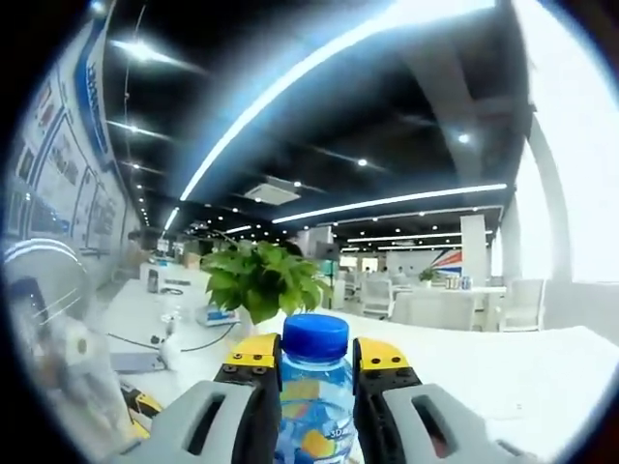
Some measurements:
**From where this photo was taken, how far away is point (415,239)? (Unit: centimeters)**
484.4

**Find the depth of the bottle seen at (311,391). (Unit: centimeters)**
8.6

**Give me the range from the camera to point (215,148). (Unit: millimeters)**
2575

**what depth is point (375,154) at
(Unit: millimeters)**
2869

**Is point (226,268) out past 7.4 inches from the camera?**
Yes.

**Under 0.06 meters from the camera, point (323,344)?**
No.

